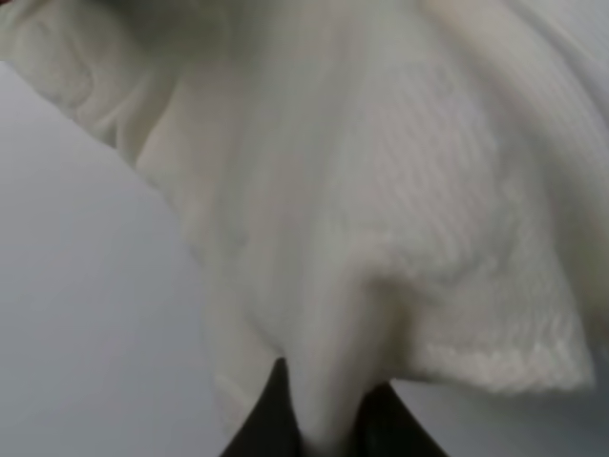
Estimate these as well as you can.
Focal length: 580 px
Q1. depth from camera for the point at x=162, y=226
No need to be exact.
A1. Roughly 9 inches from the viewpoint.

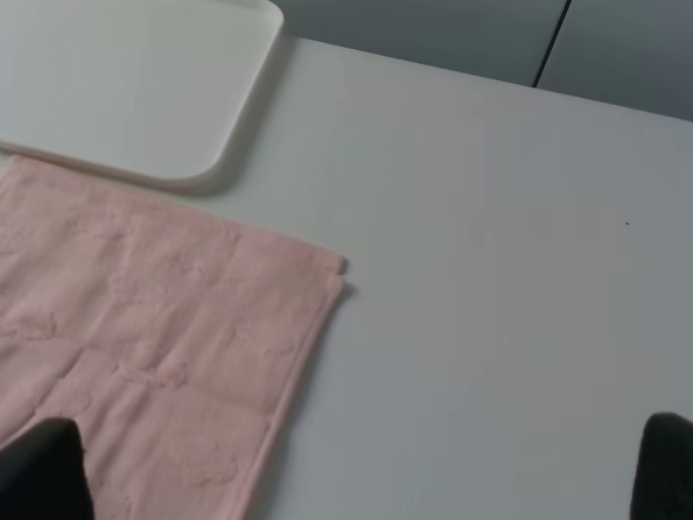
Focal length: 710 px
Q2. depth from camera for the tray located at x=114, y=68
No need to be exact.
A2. Roughly 21 inches from the viewpoint.

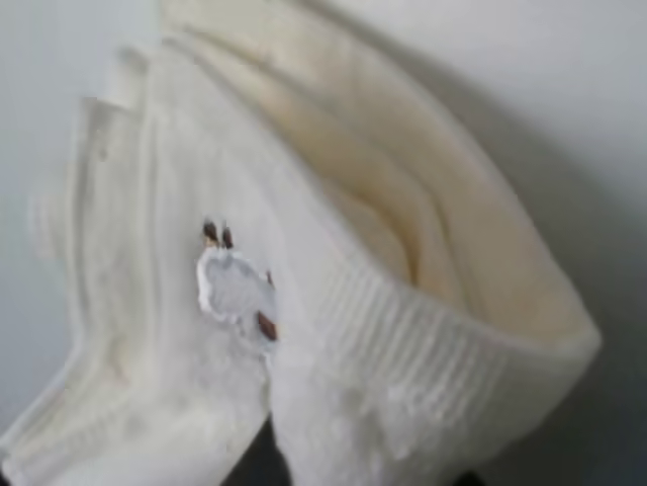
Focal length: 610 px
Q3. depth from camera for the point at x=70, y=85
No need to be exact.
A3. Roughly 7 inches from the viewpoint.

